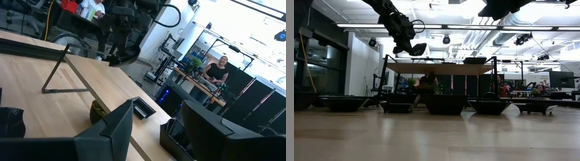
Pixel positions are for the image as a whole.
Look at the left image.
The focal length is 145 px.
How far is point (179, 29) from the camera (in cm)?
464.0
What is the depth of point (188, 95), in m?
2.877
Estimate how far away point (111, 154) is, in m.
0.058
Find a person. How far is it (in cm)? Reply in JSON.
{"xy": [219, 71], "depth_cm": 335.2}
